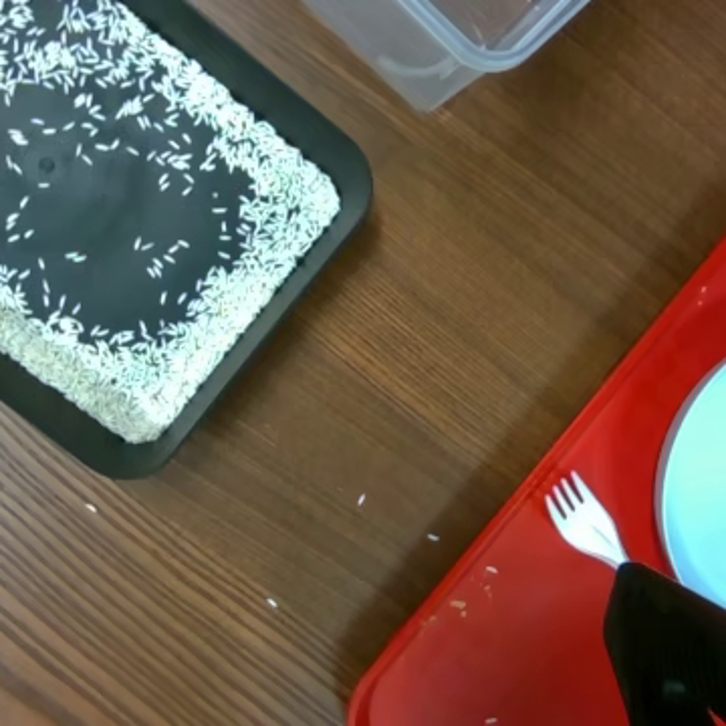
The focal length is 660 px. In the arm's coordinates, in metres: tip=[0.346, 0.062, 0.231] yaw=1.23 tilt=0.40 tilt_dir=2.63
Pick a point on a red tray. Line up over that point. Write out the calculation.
Red tray: at (493, 658)
Spot straight below the gripper: (258, 401)
Error right in the picture: about 0.129 m
Error up in the picture: about -0.141 m
Picture right, in the arm's axes = (cos(yaw), sin(yaw)) = (cos(1.23), sin(1.23)) = (0.334, 0.942)
Picture up, in the arm's axes = (-sin(yaw), cos(yaw)) = (-0.942, 0.334)
Move = error right * picture right + error up * picture up = 0.129 * (0.334, 0.942) + (-0.141) * (-0.942, 0.334) = (0.176, 0.074) m
New position = tip + move = (0.346, 0.062) + (0.176, 0.074) = (0.522, 0.136) m
Length of the move = sqrt(0.176^2 + 0.074^2) = 0.191 m
Lined up to begin with (within 0.02 m)? 0.191 >= 0.02, so no
